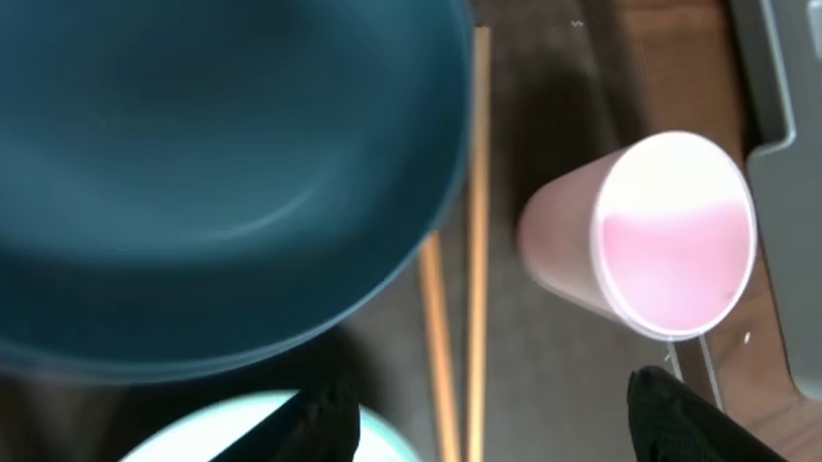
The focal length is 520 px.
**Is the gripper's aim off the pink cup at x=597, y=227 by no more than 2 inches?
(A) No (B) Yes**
(B) Yes

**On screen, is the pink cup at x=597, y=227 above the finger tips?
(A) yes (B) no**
(A) yes

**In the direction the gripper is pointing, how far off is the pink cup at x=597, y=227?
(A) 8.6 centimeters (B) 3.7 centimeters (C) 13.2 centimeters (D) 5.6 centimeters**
(A) 8.6 centimeters

